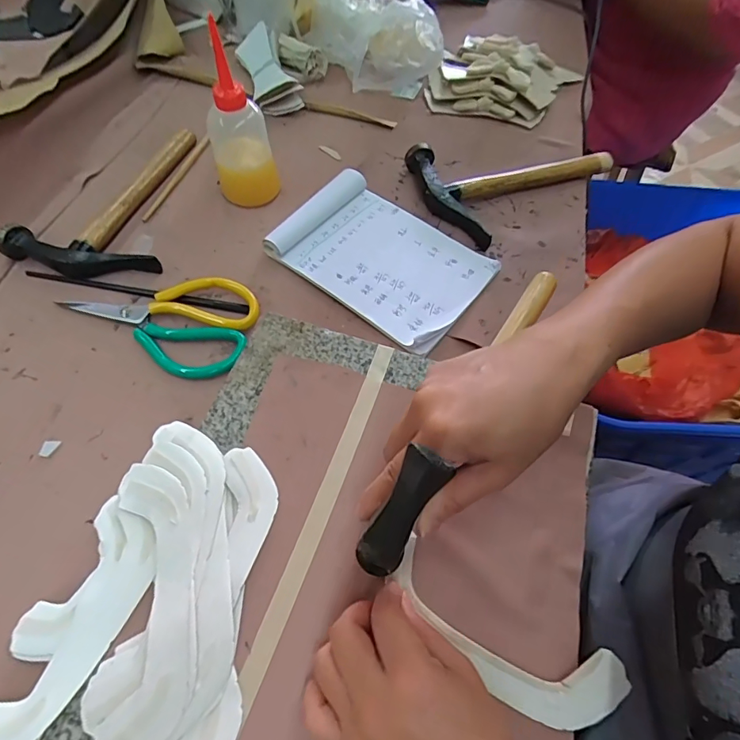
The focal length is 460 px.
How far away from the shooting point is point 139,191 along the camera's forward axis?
1.630 feet

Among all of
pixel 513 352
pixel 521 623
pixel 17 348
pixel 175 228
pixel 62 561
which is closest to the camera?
pixel 513 352

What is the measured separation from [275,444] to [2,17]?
0.743m

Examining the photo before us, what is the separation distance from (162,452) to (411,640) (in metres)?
0.213

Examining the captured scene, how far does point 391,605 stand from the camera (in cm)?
26.1

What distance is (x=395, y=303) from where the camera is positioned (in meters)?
0.446

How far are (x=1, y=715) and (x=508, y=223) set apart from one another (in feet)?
1.891

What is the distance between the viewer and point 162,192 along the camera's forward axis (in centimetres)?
51.4

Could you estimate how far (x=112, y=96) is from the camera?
0.567 meters

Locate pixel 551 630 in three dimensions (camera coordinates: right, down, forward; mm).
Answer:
(117, 167, 293)

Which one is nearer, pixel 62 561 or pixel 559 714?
pixel 559 714

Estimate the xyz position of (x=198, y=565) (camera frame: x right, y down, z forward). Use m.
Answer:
(-0.111, 0.126, 0.294)

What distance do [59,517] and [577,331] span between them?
387 millimetres

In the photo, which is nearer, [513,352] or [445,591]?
[513,352]

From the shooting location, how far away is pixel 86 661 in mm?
278

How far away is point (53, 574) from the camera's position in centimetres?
32.5

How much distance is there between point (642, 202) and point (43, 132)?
96.6 centimetres

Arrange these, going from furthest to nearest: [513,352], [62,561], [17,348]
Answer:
[17,348], [62,561], [513,352]

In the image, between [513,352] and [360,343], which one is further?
[360,343]

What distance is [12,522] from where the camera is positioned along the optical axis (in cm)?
34.2

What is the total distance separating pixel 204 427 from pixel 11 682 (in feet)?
0.651

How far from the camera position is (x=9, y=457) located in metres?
0.366

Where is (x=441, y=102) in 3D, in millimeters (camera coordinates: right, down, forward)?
(96, -358, 612)
